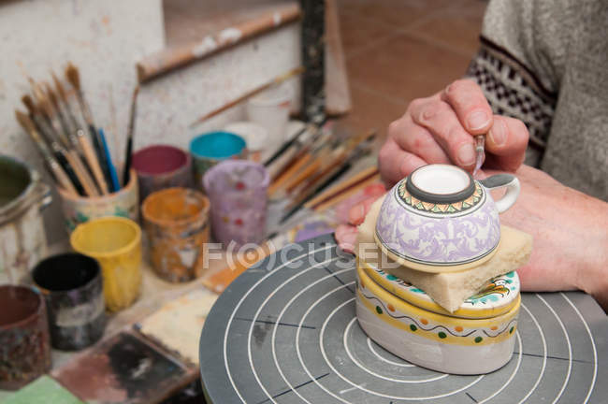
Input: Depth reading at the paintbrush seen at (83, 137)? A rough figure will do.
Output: From the viewpoint of this photo, the paintbrush seen at (83, 137) is 1067 millimetres away.
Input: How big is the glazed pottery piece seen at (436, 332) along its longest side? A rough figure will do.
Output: At full length, the glazed pottery piece seen at (436, 332) measures close to 98 millimetres.
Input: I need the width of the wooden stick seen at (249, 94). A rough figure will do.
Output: A gripper closing on the wooden stick seen at (249, 94) needs an opening of about 7 millimetres.
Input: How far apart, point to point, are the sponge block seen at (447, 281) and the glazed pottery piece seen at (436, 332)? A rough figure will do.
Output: The Euclidean distance from the sponge block seen at (447, 281) to the glazed pottery piece seen at (436, 332) measures 37 millimetres.
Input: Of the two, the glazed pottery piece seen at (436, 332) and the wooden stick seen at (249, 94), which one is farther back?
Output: Of the glazed pottery piece seen at (436, 332) and the wooden stick seen at (249, 94), the more distant from the viewpoint is the wooden stick.
